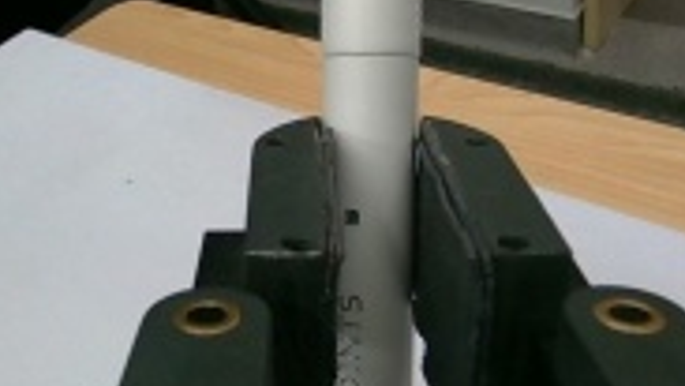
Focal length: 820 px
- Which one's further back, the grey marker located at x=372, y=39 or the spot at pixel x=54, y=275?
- The spot at pixel x=54, y=275 is further away.
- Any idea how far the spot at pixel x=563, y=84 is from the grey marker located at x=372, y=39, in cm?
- I get 145.9 cm.
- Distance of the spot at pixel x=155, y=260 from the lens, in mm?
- It's roughly 400 mm from the lens.
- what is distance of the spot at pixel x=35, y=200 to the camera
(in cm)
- About 45.1 cm.
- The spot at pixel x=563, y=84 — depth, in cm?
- Estimated at 148.8 cm.
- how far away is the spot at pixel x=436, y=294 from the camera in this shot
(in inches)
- 3.5 in or so.
